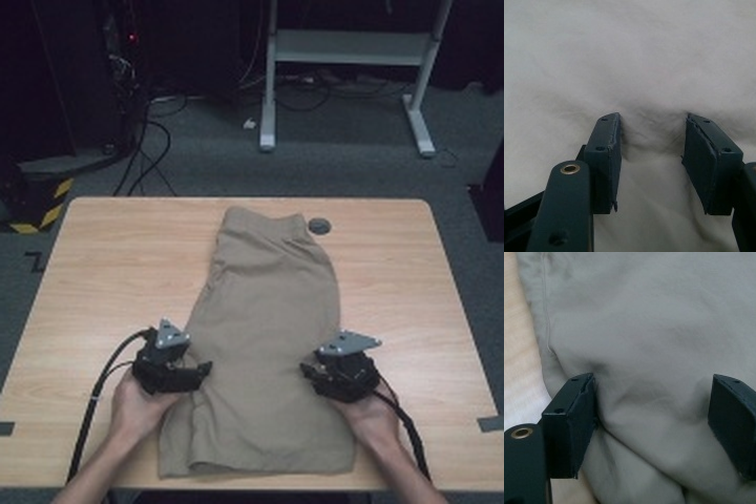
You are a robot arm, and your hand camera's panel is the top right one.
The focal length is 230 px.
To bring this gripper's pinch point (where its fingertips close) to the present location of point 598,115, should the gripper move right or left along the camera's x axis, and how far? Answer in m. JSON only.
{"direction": "left", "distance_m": 0.031}

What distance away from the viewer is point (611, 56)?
0.159 meters

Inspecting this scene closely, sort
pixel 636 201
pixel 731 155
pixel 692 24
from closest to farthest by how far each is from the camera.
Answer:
pixel 731 155 < pixel 636 201 < pixel 692 24

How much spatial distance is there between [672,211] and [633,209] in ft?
0.060

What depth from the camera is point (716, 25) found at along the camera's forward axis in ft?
0.556

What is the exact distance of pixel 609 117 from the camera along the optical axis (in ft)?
0.372

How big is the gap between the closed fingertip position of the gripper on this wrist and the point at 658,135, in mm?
19

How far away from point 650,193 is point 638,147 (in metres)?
0.029

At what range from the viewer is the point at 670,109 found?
0.130 metres

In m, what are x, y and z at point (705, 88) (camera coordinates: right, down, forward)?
(0.046, -0.023, 0.140)

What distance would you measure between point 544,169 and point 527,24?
0.390 ft

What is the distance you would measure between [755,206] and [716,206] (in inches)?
0.80

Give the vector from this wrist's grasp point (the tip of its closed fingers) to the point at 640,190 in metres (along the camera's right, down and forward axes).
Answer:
(-0.006, 0.026, 0.002)

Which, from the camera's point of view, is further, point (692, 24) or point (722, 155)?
point (692, 24)

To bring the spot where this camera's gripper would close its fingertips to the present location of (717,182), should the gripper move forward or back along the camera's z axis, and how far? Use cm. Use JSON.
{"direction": "back", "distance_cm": 3.6}

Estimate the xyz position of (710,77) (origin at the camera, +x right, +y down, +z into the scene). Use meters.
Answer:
(0.052, -0.032, 0.147)

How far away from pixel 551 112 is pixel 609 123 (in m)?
0.057

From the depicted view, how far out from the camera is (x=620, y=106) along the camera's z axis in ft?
0.458

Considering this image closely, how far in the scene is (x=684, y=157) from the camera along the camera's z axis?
0.394 ft

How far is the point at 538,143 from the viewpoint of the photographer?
12.9cm

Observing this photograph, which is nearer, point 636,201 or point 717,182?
point 717,182

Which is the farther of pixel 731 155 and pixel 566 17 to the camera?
pixel 566 17

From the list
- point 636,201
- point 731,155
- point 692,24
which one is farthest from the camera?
point 692,24

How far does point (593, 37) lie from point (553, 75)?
0.135 ft

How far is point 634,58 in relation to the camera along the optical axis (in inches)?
6.15

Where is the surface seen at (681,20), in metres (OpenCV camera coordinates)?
(0.039, -0.079, 0.170)

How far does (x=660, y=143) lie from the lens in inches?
5.13
